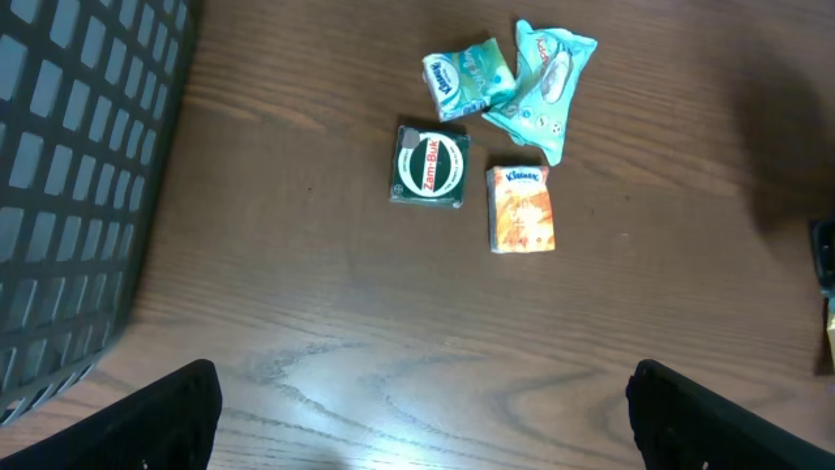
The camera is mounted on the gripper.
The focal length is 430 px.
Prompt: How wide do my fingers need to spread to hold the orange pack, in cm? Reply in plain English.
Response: Looks like 5.1cm.

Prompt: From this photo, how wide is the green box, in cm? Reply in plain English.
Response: Looks like 6.0cm.

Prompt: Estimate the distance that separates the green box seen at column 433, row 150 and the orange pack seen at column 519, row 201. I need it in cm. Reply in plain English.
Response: Looks like 8.5cm.

